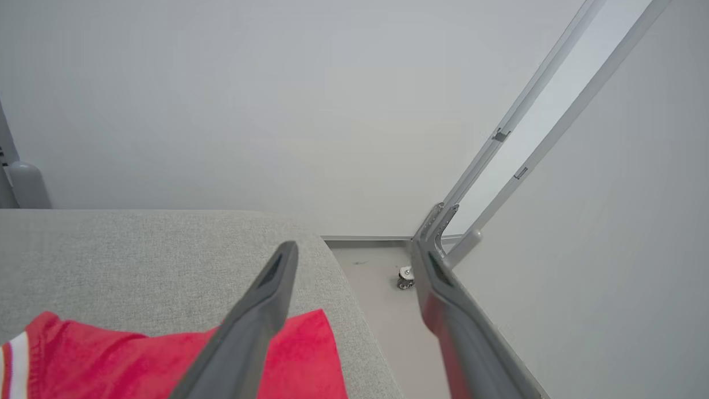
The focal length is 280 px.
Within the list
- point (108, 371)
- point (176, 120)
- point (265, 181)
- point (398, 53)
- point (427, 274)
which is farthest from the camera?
point (265, 181)

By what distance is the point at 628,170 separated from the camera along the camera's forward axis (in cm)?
52.9

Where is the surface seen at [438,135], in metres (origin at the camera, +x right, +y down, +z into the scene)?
(0.216, -0.165, 0.747)

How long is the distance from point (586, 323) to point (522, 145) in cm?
49.5

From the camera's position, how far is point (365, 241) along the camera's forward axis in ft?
3.316

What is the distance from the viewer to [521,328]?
0.664 m

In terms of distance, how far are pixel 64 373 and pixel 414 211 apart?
0.851 meters

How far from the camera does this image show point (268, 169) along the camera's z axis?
2.044 feet

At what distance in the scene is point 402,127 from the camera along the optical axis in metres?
0.687

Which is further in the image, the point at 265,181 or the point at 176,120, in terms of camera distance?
the point at 265,181

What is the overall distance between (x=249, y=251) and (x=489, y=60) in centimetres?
66.5

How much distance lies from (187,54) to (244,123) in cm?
13.6

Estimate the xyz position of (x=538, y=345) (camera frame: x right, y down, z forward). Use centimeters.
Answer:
(42.5, 33.6, 61.9)

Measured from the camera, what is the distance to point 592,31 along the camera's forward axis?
2.081 ft

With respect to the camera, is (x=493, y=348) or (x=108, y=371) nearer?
(x=493, y=348)

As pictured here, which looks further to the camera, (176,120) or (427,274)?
(176,120)

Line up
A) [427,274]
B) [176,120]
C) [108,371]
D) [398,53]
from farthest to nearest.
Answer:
[398,53] → [176,120] → [108,371] → [427,274]

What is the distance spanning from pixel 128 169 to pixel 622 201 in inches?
36.41

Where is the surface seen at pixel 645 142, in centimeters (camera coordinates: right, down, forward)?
(53.5, -10.6, 51.3)

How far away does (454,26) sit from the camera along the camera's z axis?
1.907ft

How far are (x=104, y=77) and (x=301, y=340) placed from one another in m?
0.486

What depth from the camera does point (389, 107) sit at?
64.2cm

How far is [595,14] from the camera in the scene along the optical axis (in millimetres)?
618
